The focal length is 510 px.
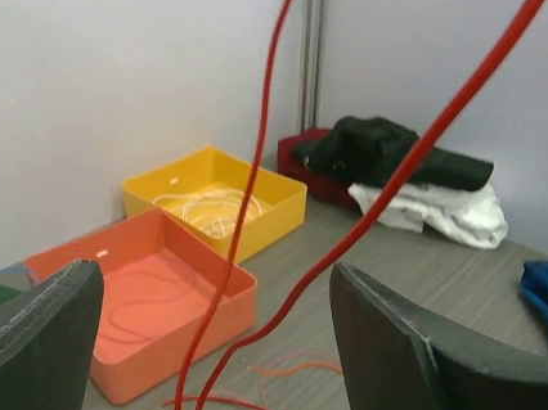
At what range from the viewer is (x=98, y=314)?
0.142 metres

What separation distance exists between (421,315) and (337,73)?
0.831 metres

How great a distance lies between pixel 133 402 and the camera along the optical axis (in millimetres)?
460

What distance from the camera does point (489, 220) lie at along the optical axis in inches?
27.40

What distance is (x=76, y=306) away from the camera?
0.119 metres

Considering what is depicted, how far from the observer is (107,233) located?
0.598 m

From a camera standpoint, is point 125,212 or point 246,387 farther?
point 125,212

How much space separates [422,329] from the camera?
0.312 ft

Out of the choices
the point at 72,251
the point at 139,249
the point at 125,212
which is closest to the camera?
the point at 72,251

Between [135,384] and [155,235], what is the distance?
237mm

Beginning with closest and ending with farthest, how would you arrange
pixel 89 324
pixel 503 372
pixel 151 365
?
pixel 503 372, pixel 89 324, pixel 151 365

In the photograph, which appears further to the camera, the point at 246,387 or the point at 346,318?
the point at 246,387

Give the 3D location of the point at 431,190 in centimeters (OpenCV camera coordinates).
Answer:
(20.5, -1.8, 68.5)

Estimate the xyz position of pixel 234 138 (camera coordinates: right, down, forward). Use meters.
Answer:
(-0.068, -0.113, 0.858)

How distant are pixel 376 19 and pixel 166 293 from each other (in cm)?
53.1

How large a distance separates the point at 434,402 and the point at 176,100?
704 mm

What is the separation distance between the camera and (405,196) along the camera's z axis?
0.700m

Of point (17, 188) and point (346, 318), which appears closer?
point (346, 318)

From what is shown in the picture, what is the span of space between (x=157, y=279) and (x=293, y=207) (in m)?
0.211

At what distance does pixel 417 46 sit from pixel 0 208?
0.627 meters

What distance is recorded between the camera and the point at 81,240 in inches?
22.68

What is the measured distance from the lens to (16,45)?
546 mm

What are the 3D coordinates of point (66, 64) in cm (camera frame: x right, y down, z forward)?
(-25.4, -17.1, 59.7)
